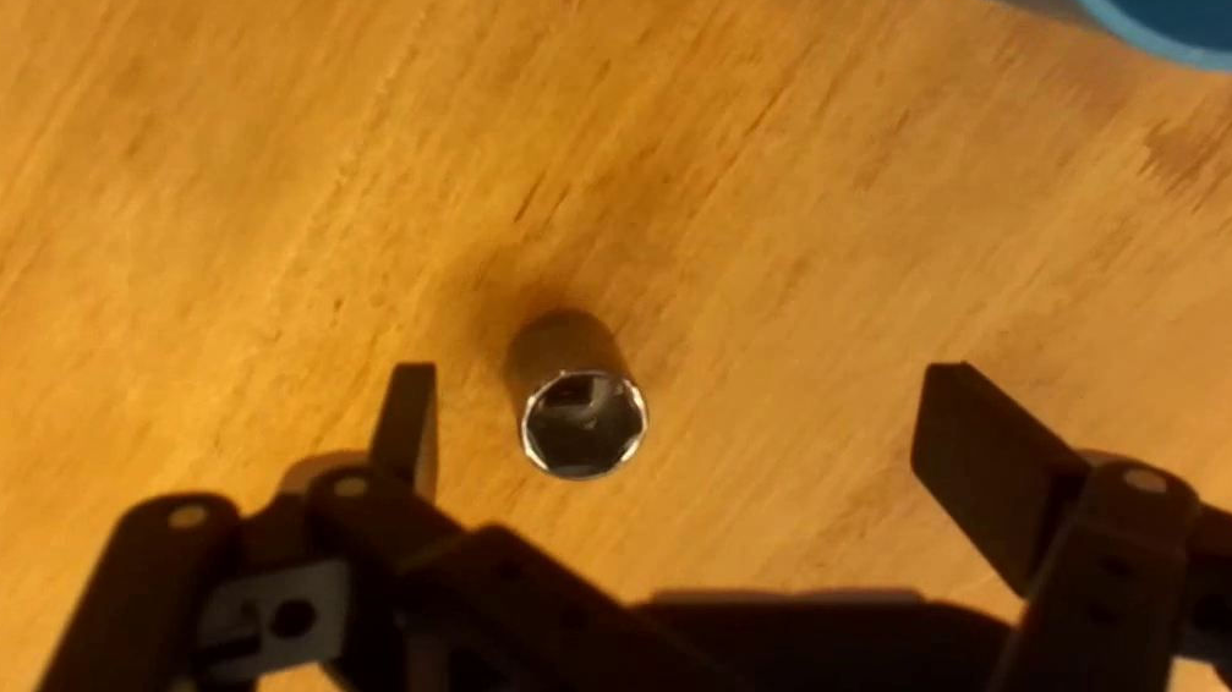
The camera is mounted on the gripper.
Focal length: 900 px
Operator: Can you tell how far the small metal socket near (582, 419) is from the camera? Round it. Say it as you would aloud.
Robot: eighteen centimetres
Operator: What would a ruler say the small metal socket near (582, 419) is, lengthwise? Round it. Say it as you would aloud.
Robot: four centimetres
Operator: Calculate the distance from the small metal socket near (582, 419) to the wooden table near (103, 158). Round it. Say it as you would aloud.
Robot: eleven centimetres
